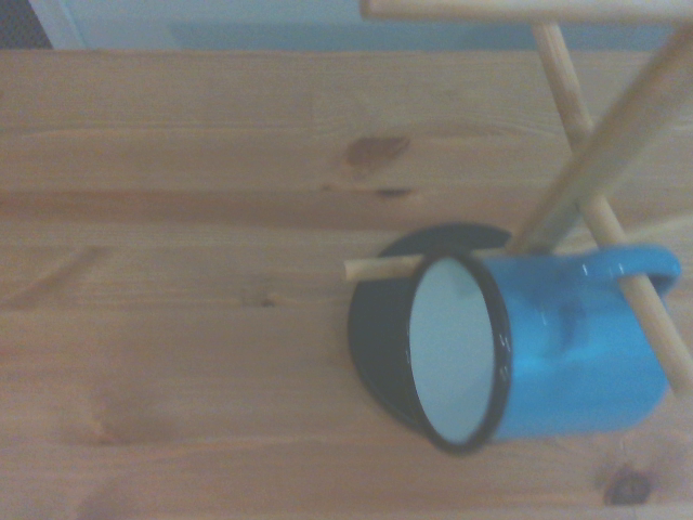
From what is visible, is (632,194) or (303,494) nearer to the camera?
(303,494)

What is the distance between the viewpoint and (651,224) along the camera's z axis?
1.555 ft

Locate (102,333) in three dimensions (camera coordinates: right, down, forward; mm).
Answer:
(-159, 43, 434)

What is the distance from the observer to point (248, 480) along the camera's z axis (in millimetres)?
399

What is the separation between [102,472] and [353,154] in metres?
0.277

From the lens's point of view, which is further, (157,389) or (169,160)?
(169,160)

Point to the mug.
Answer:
(530, 352)

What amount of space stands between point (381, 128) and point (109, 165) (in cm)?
20.5

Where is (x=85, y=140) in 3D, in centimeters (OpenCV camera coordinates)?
(-19.3, -9.5, 49.3)

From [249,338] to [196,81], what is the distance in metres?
0.217

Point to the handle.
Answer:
[640, 265]

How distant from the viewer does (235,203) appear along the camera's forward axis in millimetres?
475

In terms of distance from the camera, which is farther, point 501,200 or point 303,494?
point 501,200

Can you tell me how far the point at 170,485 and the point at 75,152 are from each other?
0.833 ft

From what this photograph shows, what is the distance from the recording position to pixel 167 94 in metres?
0.512

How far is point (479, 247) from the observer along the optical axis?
44.9 centimetres

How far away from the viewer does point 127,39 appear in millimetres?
911

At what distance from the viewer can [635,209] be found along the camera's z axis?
0.480m

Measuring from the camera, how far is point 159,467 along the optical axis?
0.401m
